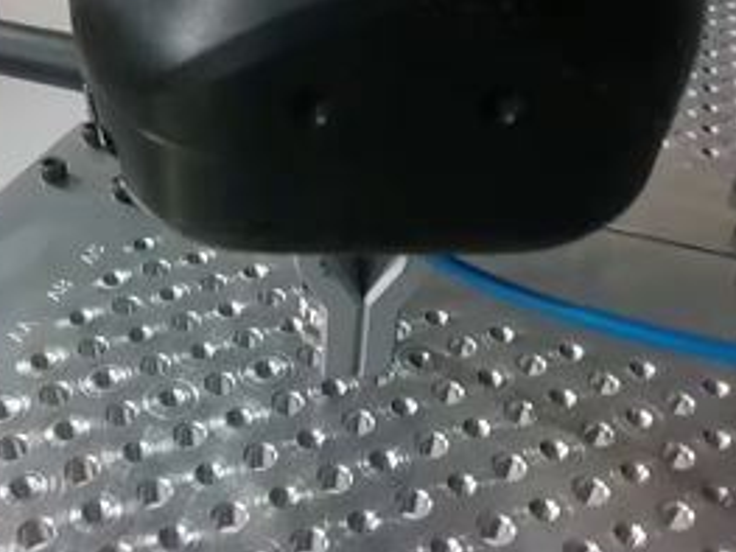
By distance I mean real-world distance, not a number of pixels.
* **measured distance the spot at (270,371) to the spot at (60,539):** 7 cm
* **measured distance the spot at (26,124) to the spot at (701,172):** 152 cm
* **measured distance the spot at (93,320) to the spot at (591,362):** 15 cm
